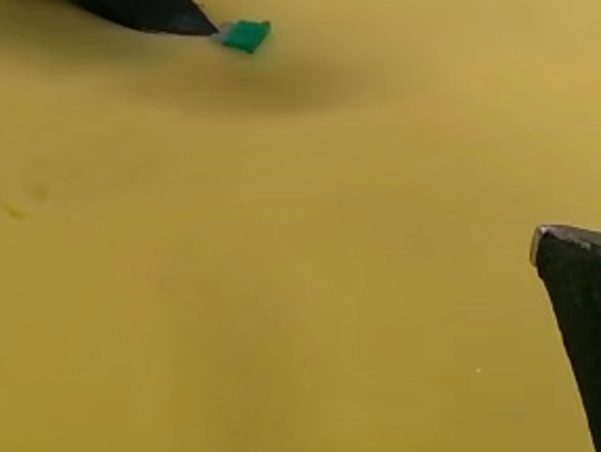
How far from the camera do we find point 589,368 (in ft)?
0.324

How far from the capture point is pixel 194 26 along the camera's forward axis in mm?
336

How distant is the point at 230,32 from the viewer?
337 millimetres

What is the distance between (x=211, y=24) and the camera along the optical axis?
339 mm

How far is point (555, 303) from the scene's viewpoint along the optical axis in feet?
0.350

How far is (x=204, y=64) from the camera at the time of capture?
1.054 ft

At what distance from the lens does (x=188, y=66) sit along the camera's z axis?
0.319 metres
